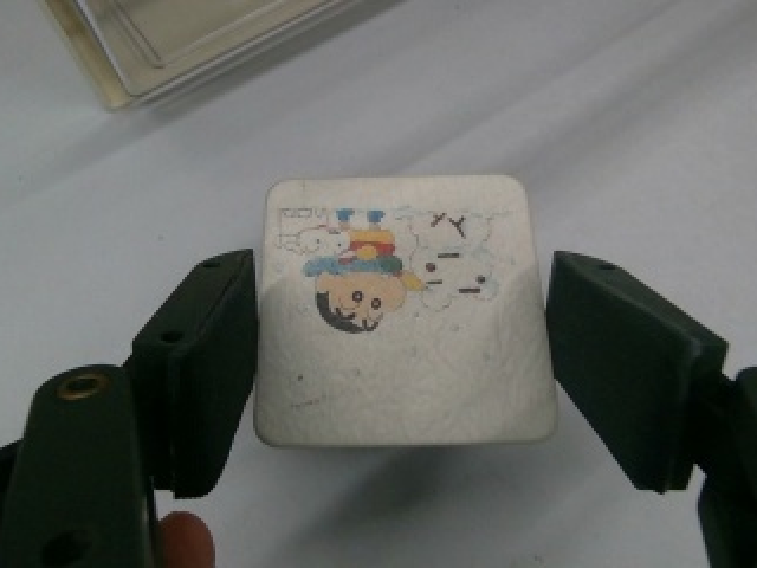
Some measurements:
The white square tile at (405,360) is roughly 2.0 in across.
